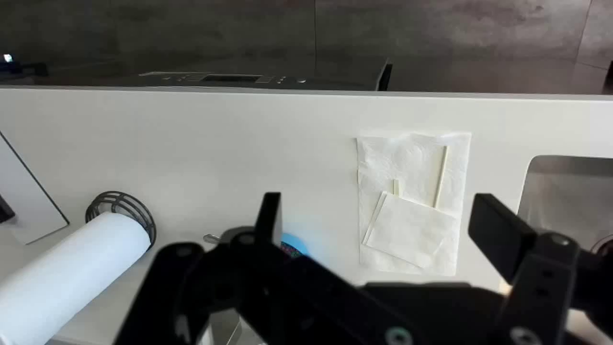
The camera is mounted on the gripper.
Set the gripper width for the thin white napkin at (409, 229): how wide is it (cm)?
12.4

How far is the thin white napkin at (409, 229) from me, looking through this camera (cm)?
63.4

